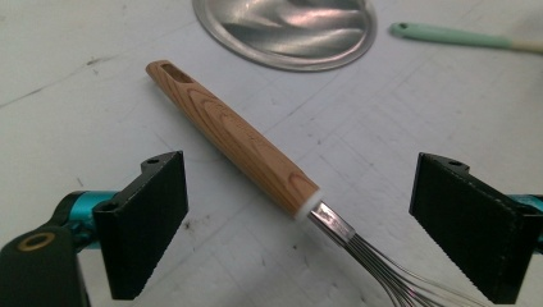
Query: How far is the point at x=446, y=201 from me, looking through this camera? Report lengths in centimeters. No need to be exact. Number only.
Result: 8
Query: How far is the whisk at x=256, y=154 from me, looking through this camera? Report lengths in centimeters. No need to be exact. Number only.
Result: 13
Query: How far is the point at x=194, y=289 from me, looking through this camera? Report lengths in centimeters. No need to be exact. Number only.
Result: 12
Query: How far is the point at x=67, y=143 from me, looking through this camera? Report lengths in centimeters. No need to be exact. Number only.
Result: 14
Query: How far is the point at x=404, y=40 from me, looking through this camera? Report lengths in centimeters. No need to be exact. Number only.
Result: 23
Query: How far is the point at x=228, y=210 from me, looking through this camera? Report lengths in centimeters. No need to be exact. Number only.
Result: 14
